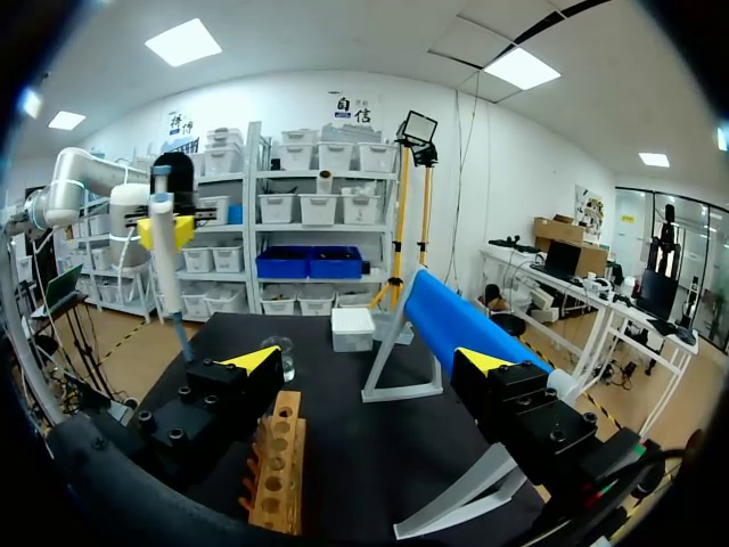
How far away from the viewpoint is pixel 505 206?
2585mm

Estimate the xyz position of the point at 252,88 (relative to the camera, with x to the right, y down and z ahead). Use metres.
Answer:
(-1.245, -1.902, 1.801)

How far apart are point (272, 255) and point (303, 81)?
1846 mm

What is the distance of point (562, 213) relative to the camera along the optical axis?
108.73 inches

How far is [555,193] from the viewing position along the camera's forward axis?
2.662m

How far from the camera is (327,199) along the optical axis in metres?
1.670

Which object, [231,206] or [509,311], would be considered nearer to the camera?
[231,206]

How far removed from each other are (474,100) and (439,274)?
7.177 feet

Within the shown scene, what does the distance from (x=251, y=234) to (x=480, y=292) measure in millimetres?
2629

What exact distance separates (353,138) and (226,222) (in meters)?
1.424

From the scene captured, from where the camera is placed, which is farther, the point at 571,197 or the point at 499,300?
the point at 571,197

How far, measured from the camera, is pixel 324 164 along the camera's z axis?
1.728m

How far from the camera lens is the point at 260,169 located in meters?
1.752

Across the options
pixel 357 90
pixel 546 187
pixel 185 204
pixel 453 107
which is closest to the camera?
pixel 185 204

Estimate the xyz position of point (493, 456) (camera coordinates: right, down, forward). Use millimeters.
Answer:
(86, 130, 110)

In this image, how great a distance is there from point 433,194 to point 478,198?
23.90 inches

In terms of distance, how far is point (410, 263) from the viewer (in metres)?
2.509

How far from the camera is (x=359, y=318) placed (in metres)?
0.631

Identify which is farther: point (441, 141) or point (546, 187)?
point (546, 187)

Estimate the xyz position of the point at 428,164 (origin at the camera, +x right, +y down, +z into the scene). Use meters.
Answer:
(0.504, -0.870, 1.870)

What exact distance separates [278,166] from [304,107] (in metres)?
0.770

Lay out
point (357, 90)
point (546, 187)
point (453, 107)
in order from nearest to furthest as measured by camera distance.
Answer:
point (357, 90) < point (453, 107) < point (546, 187)

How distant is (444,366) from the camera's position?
0.220 metres
